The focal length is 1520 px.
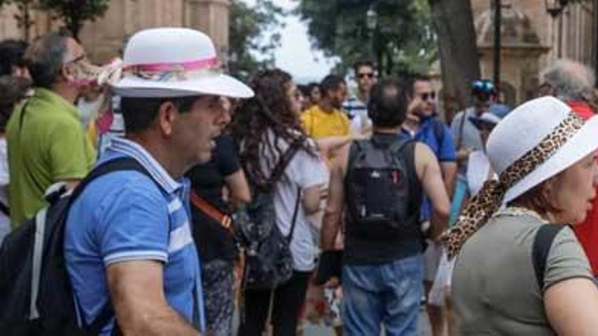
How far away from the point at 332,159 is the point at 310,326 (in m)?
2.30

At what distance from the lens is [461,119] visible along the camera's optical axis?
41.0 ft

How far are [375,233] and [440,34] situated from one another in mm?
14149

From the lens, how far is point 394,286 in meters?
8.16

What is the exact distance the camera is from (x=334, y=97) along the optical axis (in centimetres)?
1384

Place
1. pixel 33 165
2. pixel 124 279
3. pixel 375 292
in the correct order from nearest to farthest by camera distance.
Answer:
pixel 124 279
pixel 33 165
pixel 375 292

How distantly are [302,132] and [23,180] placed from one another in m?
2.41

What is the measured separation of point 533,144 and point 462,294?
448 mm

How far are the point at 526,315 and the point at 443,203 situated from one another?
477 cm

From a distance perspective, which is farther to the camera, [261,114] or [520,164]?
[261,114]

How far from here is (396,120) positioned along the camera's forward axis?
826cm

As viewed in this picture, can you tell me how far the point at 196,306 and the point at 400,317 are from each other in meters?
4.37

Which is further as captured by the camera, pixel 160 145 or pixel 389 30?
pixel 389 30

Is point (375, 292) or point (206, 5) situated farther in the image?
point (206, 5)

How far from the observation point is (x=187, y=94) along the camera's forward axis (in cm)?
382

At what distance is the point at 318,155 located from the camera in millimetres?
8914

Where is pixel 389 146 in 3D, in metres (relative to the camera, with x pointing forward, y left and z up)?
(8.17, -0.49, 0.12)

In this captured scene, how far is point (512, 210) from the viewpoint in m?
3.98

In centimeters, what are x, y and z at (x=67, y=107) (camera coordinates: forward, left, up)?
(672, 102, 27)

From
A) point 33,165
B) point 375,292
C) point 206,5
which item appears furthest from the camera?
point 206,5

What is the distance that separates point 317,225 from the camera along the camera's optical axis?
30.2 feet

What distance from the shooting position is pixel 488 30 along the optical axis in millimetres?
30422

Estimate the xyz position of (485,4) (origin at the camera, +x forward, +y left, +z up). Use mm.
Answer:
(37219, -4576, 4018)
